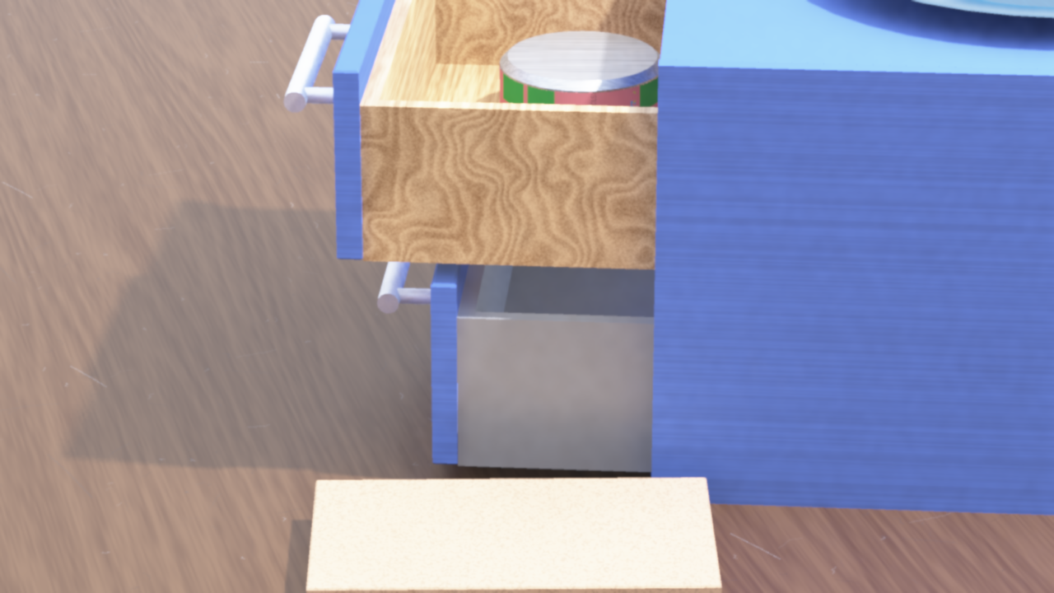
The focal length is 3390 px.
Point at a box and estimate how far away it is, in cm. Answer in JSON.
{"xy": [513, 536], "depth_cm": 153.3}
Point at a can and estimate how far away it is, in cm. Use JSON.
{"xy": [580, 71], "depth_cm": 172.0}
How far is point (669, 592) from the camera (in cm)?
149.1
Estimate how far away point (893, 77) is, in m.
1.519
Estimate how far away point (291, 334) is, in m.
1.791
